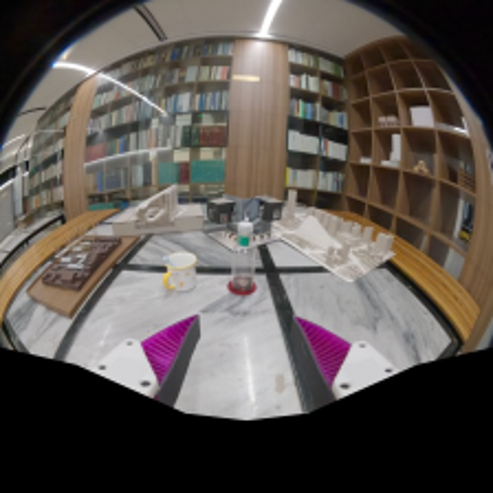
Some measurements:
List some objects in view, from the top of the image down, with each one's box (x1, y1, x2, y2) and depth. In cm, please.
white architectural model: [112, 185, 205, 235]; 97.2 cm
white architectural model: [275, 191, 394, 282]; 73.3 cm
clear plastic bottle: [229, 244, 255, 295]; 51.7 cm
white mug: [163, 253, 198, 291]; 51.4 cm

